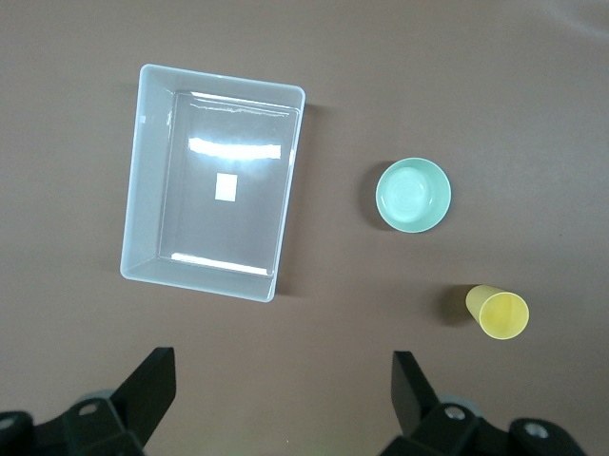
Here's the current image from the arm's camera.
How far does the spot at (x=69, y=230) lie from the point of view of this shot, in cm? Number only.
66.0
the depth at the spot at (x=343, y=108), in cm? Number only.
62.1
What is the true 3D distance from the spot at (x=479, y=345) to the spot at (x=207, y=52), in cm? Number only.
69.8
